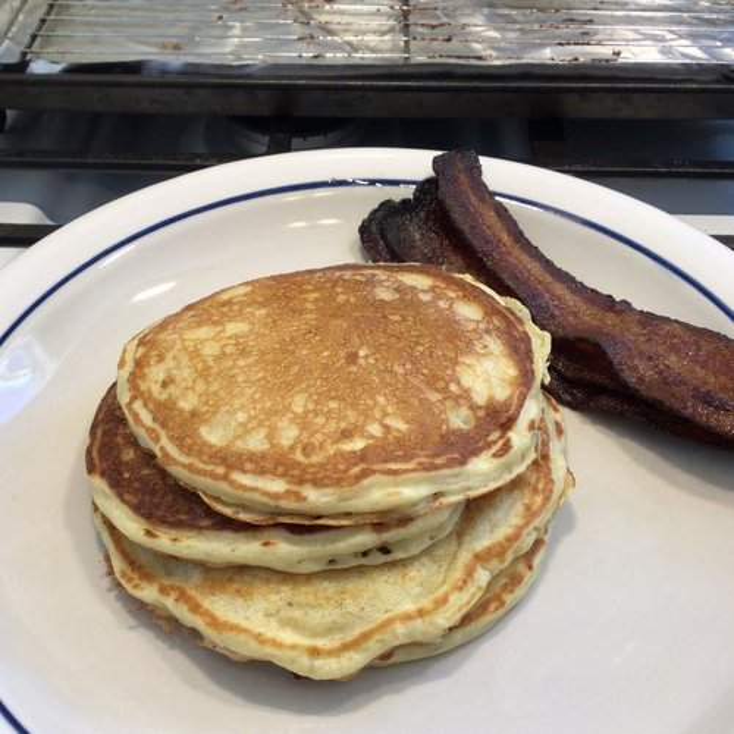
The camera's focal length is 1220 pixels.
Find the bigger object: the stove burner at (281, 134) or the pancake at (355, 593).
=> pancake
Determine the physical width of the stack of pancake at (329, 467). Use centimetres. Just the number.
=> 13.3
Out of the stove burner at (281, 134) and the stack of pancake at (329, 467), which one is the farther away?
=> stove burner
